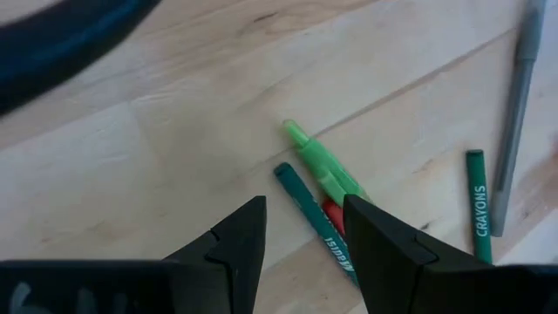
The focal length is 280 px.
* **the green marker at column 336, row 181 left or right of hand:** right
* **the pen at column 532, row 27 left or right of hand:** right
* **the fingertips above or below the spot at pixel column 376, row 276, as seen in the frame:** above
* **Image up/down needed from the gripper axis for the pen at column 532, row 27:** up
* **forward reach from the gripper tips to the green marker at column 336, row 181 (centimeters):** 2
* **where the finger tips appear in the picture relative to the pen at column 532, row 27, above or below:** below
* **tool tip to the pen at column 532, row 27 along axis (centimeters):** 10
